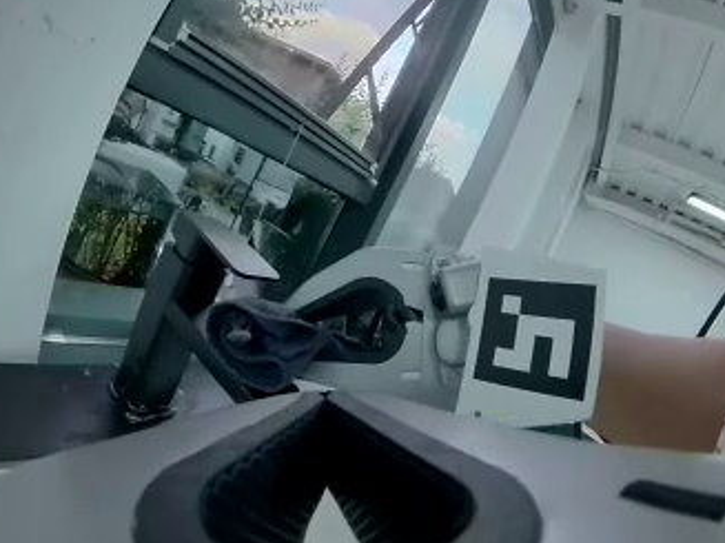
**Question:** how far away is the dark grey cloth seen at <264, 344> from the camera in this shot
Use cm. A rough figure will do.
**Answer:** Approximately 18 centimetres.

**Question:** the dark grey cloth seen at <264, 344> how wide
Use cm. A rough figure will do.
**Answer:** About 5 centimetres across.

